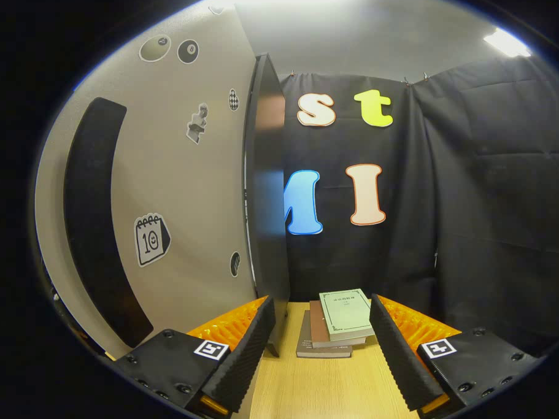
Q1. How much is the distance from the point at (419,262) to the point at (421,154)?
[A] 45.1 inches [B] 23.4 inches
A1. B

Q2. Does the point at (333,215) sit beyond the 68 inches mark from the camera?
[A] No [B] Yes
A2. A

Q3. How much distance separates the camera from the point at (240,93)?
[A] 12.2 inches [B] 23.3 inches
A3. A

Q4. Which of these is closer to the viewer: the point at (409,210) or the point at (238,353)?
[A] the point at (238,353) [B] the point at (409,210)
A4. A

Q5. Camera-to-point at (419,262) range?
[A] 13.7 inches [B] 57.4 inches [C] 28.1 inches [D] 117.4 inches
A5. C

